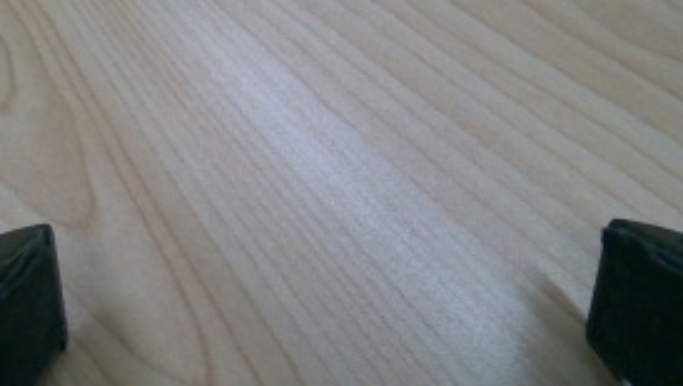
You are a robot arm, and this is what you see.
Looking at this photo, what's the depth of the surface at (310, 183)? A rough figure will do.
It's 11 centimeters away.
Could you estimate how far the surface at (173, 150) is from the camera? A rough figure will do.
11 centimeters.
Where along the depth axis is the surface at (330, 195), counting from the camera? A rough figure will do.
Roughly 11 centimeters.
